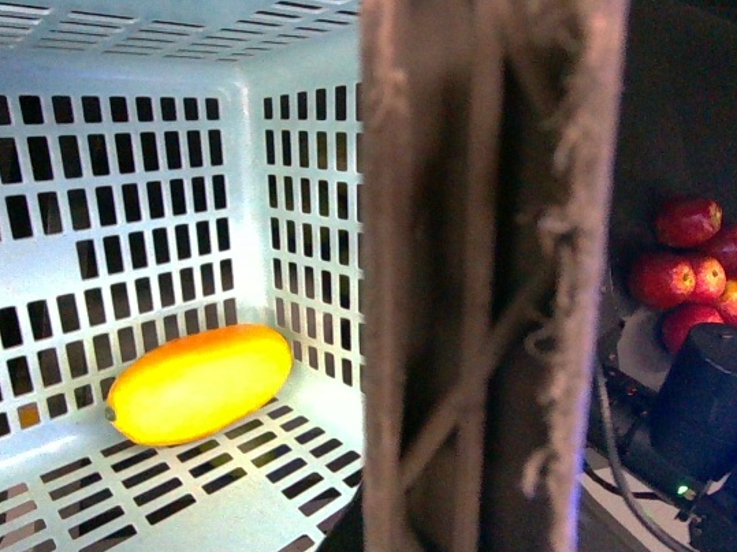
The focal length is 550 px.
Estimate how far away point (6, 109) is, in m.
0.251
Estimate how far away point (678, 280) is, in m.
0.680
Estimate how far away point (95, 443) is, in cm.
34.3
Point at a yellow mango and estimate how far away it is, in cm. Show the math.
Pixel: (200, 383)
Edges: (109, 419), (290, 349)
Size in pixels = sqrt((290 - 109)**2 + (419 - 349)**2) = 194 px
Physical size ~ 11.0 cm
Depth = focal length * physical size / size in pixels = 550 * 11.0 / 194 = 31.2 cm
